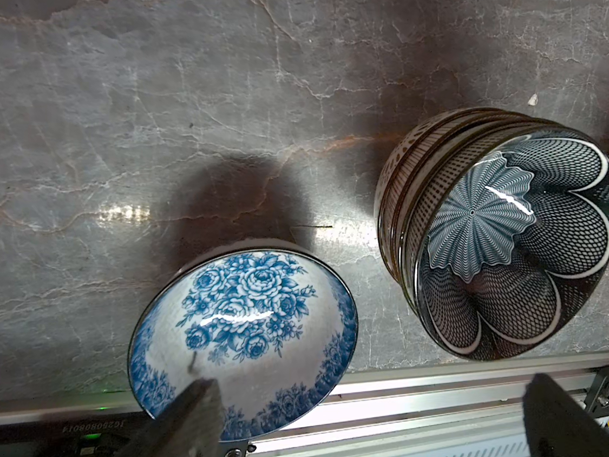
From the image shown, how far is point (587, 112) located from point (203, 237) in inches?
11.94

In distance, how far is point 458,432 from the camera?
38.3 centimetres

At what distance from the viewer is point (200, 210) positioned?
0.232 metres

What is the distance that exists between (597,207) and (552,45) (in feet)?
0.440

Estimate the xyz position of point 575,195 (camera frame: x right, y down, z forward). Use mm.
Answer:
(143, -16, 170)

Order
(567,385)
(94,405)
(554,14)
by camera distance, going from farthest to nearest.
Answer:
(567,385) → (94,405) → (554,14)

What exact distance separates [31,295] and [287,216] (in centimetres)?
14.2

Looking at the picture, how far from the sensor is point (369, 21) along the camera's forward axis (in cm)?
20.1

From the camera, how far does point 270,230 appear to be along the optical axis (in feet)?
0.807

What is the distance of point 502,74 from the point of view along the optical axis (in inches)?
9.02

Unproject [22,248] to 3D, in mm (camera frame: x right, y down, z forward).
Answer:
(-144, 8, 223)

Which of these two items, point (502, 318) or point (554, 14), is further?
point (554, 14)

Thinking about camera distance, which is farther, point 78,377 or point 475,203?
point 78,377

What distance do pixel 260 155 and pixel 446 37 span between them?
0.137 m

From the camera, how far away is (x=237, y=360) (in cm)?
25.9

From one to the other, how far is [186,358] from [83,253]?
3.14 inches

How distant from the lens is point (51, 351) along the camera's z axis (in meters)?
0.251

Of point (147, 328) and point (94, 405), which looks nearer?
point (147, 328)

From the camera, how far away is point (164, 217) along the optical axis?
0.753 ft

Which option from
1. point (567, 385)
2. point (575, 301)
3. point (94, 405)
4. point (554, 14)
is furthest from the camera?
point (567, 385)

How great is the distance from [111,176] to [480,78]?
233mm

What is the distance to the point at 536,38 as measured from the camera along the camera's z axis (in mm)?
222

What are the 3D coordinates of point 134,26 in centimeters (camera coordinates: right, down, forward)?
(-8.1, -9.3, 18.7)
